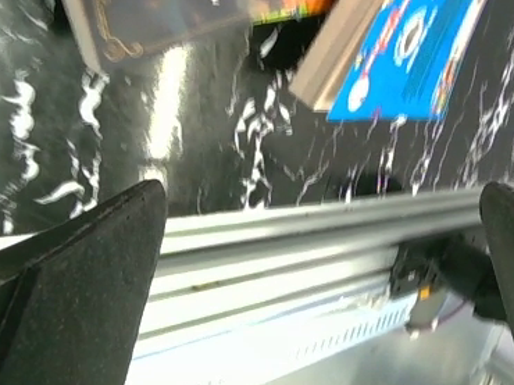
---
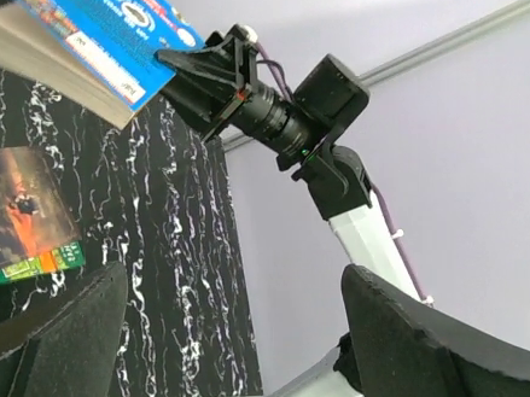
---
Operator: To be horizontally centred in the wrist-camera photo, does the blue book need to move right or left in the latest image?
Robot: right
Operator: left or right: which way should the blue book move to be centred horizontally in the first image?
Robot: left
